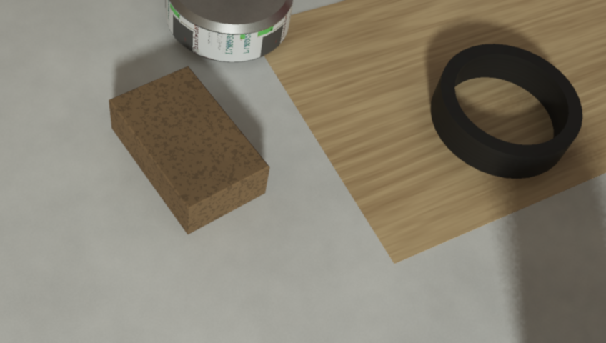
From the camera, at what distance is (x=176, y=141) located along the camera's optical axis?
0.430 m

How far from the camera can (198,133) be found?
0.435 metres

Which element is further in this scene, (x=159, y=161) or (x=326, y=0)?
(x=326, y=0)

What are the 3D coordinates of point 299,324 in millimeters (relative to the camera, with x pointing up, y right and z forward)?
(-82, -2, 409)

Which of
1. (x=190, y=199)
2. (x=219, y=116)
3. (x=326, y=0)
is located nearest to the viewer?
(x=190, y=199)

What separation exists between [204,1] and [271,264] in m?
0.178

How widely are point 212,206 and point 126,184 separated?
58mm

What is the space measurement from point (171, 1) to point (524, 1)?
27.4cm

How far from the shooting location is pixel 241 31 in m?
0.480

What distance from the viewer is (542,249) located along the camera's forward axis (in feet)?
1.503

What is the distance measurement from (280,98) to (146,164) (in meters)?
0.106

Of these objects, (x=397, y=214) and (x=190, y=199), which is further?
(x=397, y=214)

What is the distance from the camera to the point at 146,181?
1.462 feet

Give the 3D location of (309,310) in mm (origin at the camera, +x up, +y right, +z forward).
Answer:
(-76, 4, 414)

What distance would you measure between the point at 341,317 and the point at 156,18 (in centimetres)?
24.5

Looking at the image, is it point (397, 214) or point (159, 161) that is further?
point (397, 214)

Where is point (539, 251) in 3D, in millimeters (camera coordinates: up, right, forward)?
(-48, 142, 457)

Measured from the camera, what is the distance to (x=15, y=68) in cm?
47.9

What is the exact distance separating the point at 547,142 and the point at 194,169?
221 mm

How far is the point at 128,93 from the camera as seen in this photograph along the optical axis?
17.48 inches

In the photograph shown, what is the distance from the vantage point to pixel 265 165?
1.407 feet

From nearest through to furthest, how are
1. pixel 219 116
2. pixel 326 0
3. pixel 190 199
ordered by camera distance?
pixel 190 199 < pixel 219 116 < pixel 326 0

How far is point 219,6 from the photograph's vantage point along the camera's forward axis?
48.6cm
